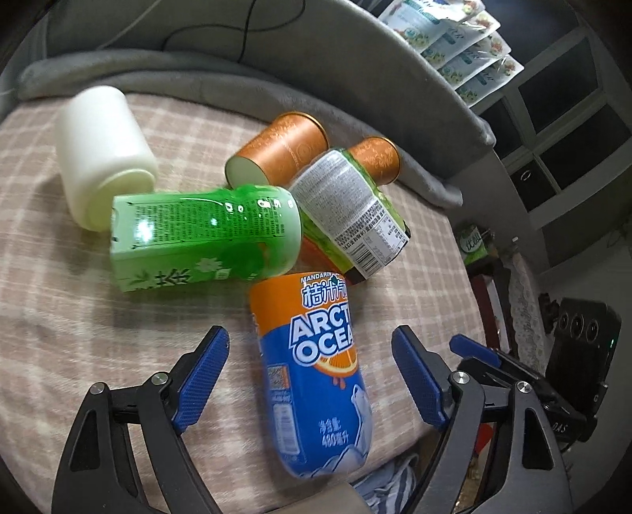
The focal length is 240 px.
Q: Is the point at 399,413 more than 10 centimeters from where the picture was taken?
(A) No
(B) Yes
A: B
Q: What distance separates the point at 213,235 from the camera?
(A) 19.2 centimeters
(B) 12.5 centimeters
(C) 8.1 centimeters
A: B
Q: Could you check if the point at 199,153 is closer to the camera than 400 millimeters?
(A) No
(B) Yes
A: B
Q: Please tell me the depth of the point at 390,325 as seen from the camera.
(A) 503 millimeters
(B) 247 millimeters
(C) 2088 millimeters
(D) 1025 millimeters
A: B
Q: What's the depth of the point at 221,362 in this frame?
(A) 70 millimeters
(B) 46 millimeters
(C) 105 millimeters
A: C
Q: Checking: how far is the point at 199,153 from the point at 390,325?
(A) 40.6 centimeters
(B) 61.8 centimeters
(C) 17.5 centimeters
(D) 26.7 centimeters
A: D
